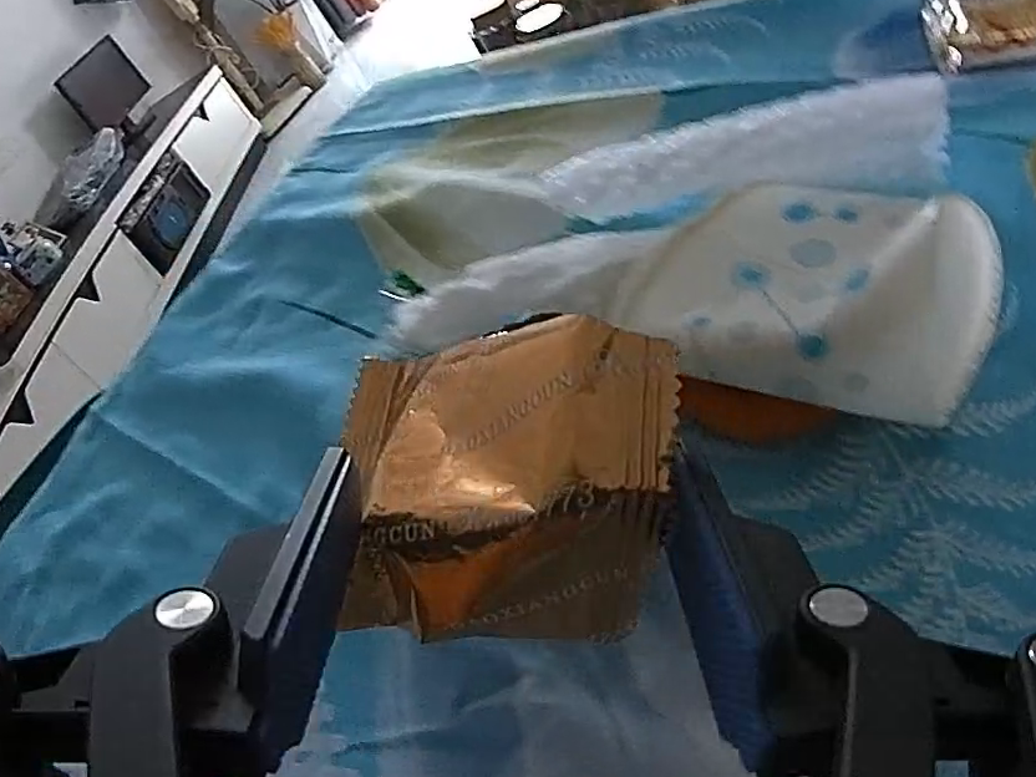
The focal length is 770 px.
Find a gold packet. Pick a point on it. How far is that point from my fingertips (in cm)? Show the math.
Where the fingertips would meet: pixel (514, 489), depth ≈ 12.9 cm
Gold packet: pixel (516, 458), depth ≈ 11.6 cm
Forward = object depth − fingertip depth = 11.6 − 12.9 = -1.3 cm
Right of the fingertips ≈ 0.0 cm
Down from the fingertips ≈ -0.9 cm
Straight-line distance = √(forward² + right² + down²) = √((-1.3)² + 0.0² + (-0.9)²) = 1.6 cm
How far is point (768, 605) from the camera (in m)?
0.079
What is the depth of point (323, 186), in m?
0.441
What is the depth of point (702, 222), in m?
0.193
